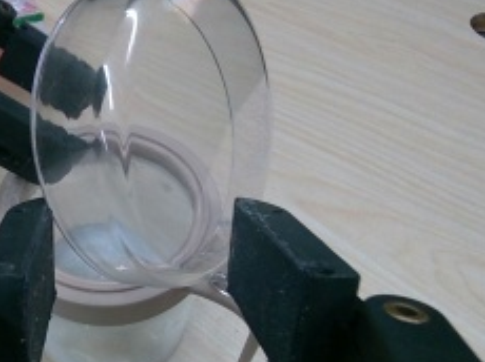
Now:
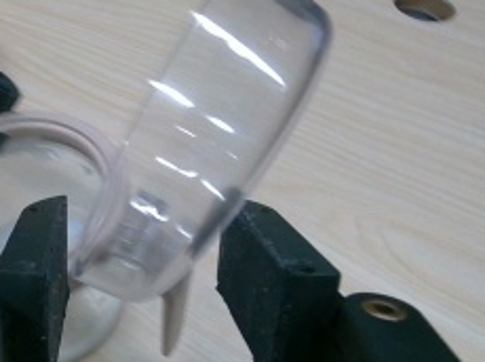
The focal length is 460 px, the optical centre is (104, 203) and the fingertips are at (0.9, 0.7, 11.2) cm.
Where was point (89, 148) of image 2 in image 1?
[180, 167]
